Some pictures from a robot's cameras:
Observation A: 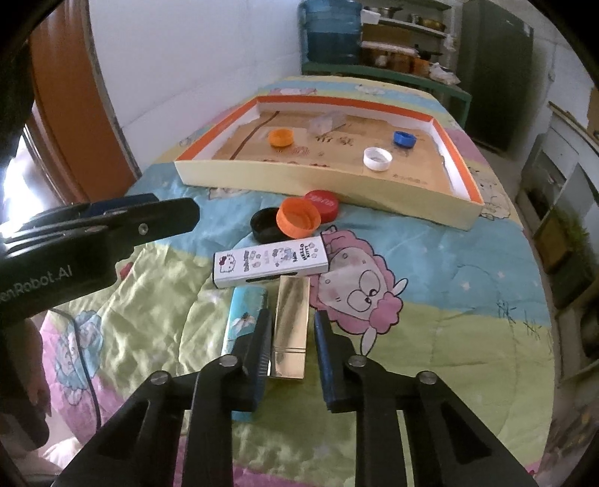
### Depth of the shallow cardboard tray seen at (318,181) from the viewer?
~7.2 inches

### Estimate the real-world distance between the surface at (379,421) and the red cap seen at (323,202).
~6.1 inches

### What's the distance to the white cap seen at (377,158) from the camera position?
~8.9 inches

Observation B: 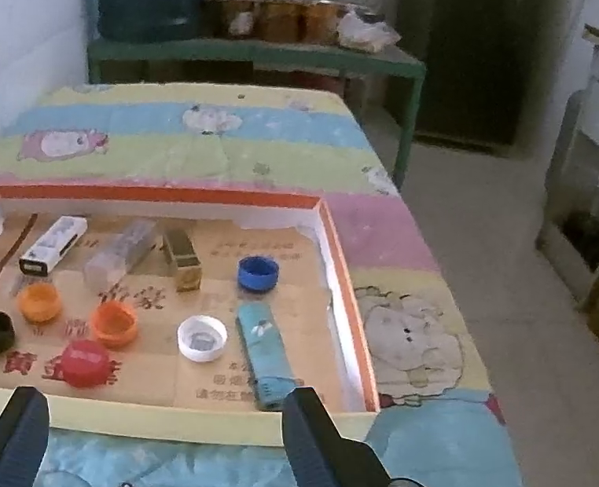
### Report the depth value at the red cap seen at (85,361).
~10.2 inches

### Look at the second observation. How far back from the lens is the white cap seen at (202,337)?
~11.8 inches

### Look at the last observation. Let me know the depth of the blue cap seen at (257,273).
~14.3 inches

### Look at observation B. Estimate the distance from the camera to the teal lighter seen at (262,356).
~11.4 inches

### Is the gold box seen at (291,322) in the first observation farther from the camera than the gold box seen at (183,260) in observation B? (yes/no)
no

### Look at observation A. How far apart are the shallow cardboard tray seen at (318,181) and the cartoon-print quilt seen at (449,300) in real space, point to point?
~5.4 inches

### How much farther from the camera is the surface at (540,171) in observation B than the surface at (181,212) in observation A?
81.5 inches

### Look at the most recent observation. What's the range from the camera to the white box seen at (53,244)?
~13.4 inches

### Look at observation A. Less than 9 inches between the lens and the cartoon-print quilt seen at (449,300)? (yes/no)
yes

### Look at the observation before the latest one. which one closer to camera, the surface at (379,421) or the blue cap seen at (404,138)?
the surface at (379,421)

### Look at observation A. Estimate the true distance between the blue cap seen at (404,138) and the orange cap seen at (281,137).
~6.0 inches

